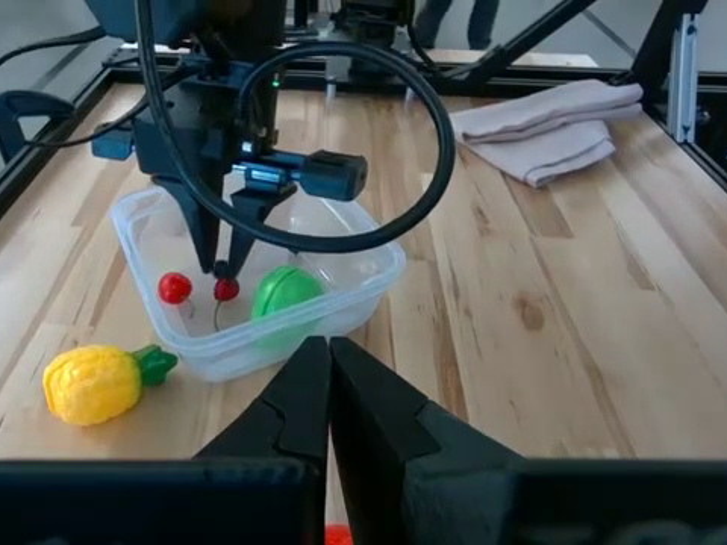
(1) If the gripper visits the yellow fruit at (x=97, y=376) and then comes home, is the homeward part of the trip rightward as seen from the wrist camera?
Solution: yes
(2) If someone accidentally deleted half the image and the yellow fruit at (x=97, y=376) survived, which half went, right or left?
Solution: right
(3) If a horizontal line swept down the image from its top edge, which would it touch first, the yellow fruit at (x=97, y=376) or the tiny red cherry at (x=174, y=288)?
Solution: the tiny red cherry
